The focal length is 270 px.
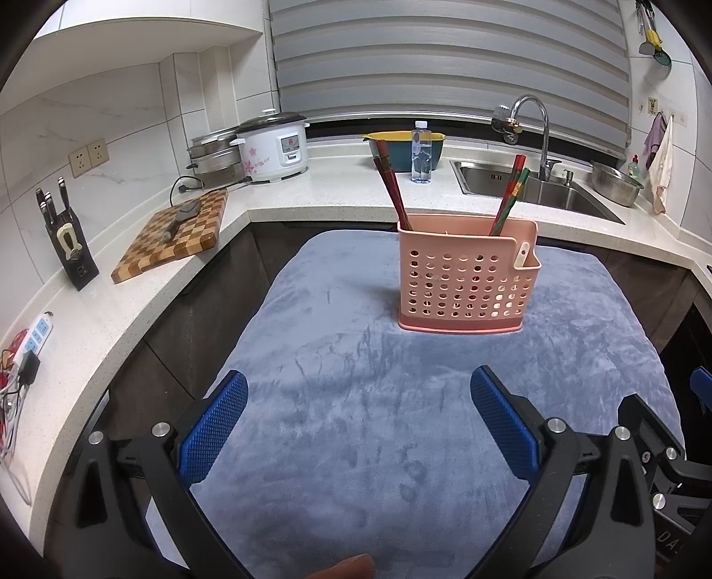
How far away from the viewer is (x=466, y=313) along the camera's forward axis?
33.9 cm

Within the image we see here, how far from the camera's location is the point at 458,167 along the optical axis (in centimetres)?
87.5

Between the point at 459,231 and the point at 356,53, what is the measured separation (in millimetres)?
1012

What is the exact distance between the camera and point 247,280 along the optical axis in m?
0.726

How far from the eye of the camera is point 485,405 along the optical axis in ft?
0.308

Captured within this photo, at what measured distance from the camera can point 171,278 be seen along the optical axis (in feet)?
1.453

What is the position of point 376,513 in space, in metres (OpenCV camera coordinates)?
(0.018, 0.203, 0.187)

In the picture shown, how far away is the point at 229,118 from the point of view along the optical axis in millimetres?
974

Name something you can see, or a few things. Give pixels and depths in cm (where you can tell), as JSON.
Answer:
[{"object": "sink", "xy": [534, 189], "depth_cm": 86.8}, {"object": "knife block", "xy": [66, 235]}, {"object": "rice cooker", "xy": [273, 147], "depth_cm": 76.3}, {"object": "checkered cutting board", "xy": [174, 234], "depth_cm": 52.9}, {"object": "pink perforated utensil basket", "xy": [463, 280], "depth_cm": 30.6}, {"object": "blue-grey cloth", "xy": [356, 422], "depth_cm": 26.6}]

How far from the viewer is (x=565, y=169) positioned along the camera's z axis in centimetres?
82.6

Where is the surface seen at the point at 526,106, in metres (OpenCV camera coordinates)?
(0.702, -0.756, 0.779)

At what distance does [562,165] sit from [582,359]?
1.004 meters

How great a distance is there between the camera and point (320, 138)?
111.1 centimetres

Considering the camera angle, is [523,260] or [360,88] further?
[360,88]

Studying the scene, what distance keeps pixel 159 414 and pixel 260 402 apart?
0.334 m

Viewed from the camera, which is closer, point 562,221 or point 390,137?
point 562,221

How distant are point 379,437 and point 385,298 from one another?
0.728ft

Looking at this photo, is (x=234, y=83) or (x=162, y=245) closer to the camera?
(x=162, y=245)
